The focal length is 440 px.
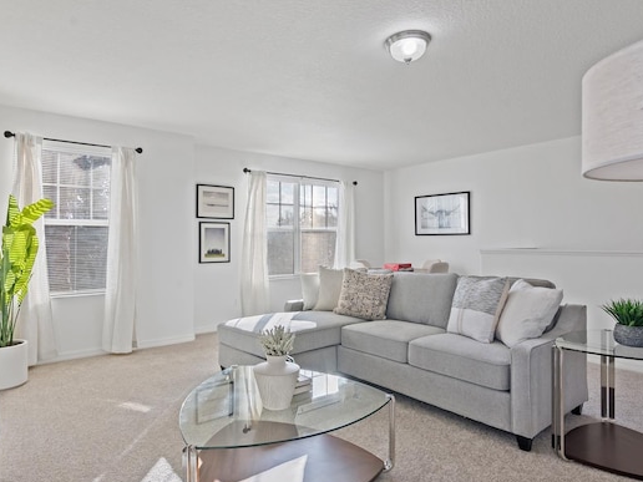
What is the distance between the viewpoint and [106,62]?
3.00 metres

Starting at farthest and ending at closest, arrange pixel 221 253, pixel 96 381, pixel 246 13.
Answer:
pixel 221 253 > pixel 96 381 > pixel 246 13

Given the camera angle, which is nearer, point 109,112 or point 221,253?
point 109,112

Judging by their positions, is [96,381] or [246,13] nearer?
[246,13]

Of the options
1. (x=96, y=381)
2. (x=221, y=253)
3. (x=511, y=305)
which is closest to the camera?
(x=511, y=305)

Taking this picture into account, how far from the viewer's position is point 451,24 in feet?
8.59

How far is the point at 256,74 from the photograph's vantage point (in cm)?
327

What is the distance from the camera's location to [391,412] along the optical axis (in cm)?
226

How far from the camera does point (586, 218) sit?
5.32 metres

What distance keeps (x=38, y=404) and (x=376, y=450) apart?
2426 mm

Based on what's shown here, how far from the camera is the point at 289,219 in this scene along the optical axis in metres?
6.47

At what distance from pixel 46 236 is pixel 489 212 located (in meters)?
5.47

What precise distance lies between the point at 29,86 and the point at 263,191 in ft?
10.0

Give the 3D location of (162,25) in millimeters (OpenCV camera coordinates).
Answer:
(-928, -1256, 2515)

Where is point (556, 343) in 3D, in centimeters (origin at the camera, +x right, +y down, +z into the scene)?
(131, 57, 256)

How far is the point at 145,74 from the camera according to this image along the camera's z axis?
3218 mm

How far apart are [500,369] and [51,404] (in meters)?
3.05

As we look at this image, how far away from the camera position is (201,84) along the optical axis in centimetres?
345

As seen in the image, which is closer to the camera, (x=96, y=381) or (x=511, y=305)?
(x=511, y=305)

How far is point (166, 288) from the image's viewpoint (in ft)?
16.0

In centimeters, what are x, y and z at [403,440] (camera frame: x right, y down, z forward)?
(47, 117, 261)

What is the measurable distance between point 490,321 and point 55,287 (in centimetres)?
393

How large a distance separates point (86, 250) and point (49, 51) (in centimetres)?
219
